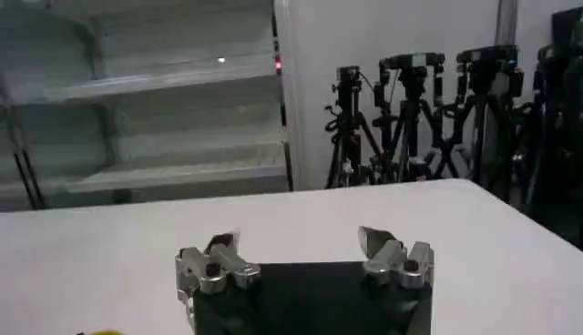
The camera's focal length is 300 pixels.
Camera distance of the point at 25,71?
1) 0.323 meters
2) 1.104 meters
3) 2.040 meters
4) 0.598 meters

2) 1.104 meters

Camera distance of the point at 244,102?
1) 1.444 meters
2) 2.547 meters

1) 1.444 meters

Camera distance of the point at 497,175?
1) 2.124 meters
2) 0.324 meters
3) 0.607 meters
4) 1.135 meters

4) 1.135 meters

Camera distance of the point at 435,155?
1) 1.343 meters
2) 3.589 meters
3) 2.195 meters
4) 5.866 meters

1) 1.343 meters

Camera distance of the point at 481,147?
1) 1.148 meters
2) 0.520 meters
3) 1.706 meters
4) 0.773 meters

1) 1.148 meters

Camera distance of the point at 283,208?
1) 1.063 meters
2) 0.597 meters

2) 0.597 meters

